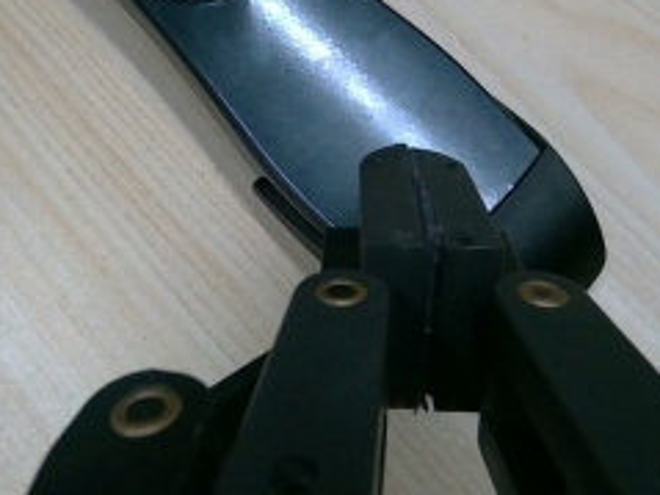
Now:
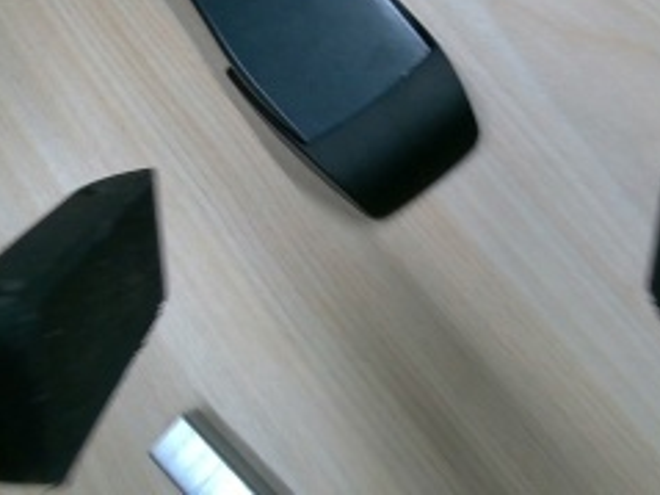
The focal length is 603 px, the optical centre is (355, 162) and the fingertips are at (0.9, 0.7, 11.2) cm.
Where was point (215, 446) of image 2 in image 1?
out of view
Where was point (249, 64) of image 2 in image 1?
[295, 174]
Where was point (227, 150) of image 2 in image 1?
[263, 296]
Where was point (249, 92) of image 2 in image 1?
[296, 211]
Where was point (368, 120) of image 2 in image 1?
[473, 247]
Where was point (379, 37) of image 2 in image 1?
[470, 135]
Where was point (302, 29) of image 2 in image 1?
[363, 125]
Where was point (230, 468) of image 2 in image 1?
out of view
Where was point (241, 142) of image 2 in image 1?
[281, 282]
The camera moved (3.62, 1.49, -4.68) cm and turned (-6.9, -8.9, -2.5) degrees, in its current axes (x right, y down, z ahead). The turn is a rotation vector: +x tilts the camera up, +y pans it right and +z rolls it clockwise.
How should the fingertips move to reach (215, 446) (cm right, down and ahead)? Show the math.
Same point in image 1: out of view, so can't triangulate
Depth ≈ 14.5 cm
Right of the camera = (x − centre x) × depth ÷ focal length = (215 − 355) × 14.5 ÷ 603 = -3.4 cm
Down from the camera = (y − centre y) × depth ÷ focal length = (446 − 162) × 14.5 ÷ 603 = 6.8 cm
From the fingertips = (right, down, depth) − fingertips = (-3.4, 6.8, 14.5) − (0.9, 0.7, 11.2) = (-4.3, 6.1, 3.3) cm
Between the fingers? no
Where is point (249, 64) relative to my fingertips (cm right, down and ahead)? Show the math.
Same point in image 1: (295, 174)
Lens distortion: small
With the camera's turn undone = (295, 174) rotated by (6.9, 8.9, 2.5) degrees = (390, 101)
Shift in x = 390 − 249 = 141 px
Pixels from centre = 390 − 355 = 35 px
Depth = (focal length × move right − pixels from centre × move ahead) ÷ shift = (603 × 3.62 − 35 × (-4.68)) ÷ 141 = (2182.86 − (-163.8)) ÷ 141 = 2346.66 ÷ 141 = 16.6 cm
Right of the camera = (x − centre x) × depth ÷ focal length = (249 − 355) × 16.6 ÷ 603 = -2.9 cm
Down from the camera = (y − centre y) × depth ÷ focal length = (64 − 162) × 16.6 ÷ 603 = -2.7 cm
From the fingertips = (right, down, depth) − fingertips = (-2.9, -2.7, 16.6) − (0.9, 0.7, 11.2) = (-3.8, -3.4, 5.4) cm
Between the fingers? no
